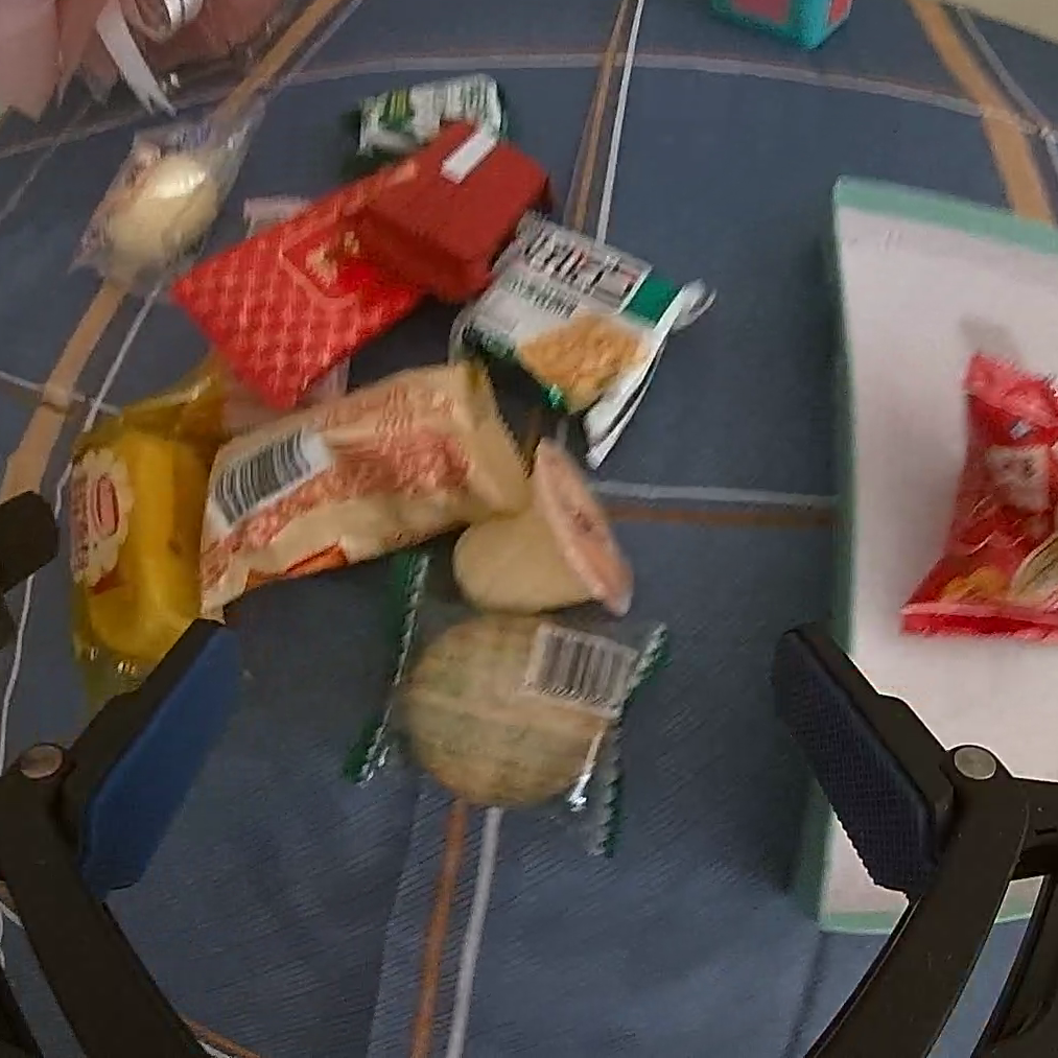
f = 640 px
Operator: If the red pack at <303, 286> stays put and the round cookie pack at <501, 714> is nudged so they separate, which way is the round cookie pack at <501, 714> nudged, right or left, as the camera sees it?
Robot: Right.
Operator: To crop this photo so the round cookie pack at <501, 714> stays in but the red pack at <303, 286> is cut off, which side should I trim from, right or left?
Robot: Left.
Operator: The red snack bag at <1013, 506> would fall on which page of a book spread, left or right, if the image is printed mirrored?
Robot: Left.
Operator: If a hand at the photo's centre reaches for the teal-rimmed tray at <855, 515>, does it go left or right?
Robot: Right.
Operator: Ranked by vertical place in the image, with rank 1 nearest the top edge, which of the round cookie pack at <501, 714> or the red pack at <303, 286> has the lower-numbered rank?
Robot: The red pack.
